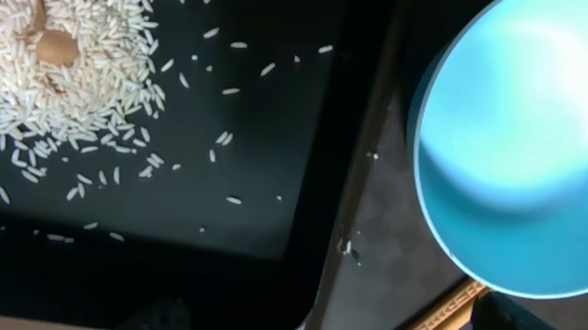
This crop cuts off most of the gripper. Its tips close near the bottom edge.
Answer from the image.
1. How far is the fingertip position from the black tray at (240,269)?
4.5 inches
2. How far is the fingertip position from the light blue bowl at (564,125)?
6.4 inches
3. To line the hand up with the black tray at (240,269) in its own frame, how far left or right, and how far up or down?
1.5 inches to the left / 2.4 inches down
